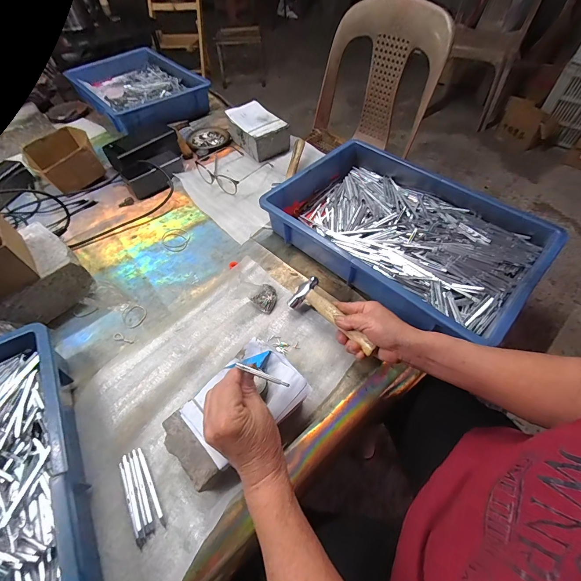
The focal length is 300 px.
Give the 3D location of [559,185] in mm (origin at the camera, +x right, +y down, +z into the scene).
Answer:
(1163, -455, 1311)

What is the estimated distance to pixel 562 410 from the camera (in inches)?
11.73

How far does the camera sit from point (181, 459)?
0.34 meters

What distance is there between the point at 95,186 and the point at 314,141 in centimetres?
68.1

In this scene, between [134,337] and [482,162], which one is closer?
[134,337]

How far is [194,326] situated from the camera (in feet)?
1.54

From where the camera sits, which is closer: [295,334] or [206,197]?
[295,334]

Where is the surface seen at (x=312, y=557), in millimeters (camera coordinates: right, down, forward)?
(18, 220, 250)

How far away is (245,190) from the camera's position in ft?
2.21

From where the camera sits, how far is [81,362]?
0.45 m

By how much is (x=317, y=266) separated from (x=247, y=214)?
191 millimetres

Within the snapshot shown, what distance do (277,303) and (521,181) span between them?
56.51 inches

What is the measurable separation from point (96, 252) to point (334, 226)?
1.498ft

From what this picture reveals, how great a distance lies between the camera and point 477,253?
48.9 centimetres

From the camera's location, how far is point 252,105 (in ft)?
2.45

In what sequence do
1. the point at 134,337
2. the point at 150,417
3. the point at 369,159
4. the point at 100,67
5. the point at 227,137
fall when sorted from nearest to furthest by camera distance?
the point at 150,417, the point at 134,337, the point at 369,159, the point at 227,137, the point at 100,67

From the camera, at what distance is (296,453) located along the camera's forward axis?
378 mm

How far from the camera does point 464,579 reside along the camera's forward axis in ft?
0.71

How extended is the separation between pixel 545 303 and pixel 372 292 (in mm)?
912

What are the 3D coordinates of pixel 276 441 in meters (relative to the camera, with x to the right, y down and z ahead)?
(-0.014, 0.146, 0.294)

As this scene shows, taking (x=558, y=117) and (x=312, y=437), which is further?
(x=558, y=117)

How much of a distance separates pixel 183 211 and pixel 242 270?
0.22 m

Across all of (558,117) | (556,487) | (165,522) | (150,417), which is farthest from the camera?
(558,117)
